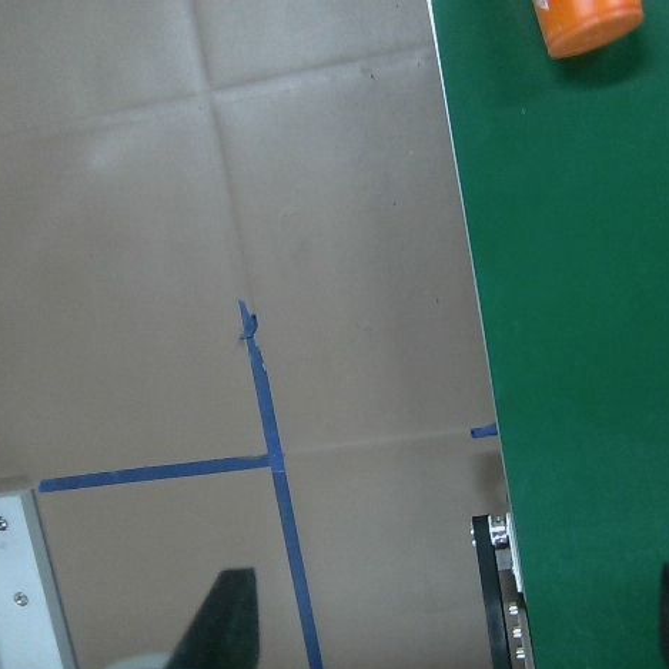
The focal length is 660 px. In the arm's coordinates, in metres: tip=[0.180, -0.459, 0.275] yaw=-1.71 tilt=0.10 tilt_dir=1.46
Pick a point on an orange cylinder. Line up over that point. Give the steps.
Orange cylinder: at (576, 27)
Where the gripper would land: (469, 389)
Error right in the picture ≈ 0.053 m
Error up in the picture ≈ 0.189 m
Picture right, in the arm's axes = (cos(yaw), sin(yaw)) = (cos(-1.71), sin(-1.71)) = (-0.139, -0.990)
Picture up, in the arm's axes = (-sin(yaw), cos(yaw)) = (0.990, -0.139)
Move = error right × picture right + error up × picture up = 0.053 × (-0.139, -0.990) + 0.189 × (0.990, -0.139) = (0.180, -0.079) m
Target = tip + move = (0.180, -0.459) + (0.180, -0.079) = (0.360, -0.538) m
Distance to move = √(0.180² + (-0.079)²) = 0.197 m
Already lined up (within 0.02 m)? 0.197 ≥ 0.02, so no
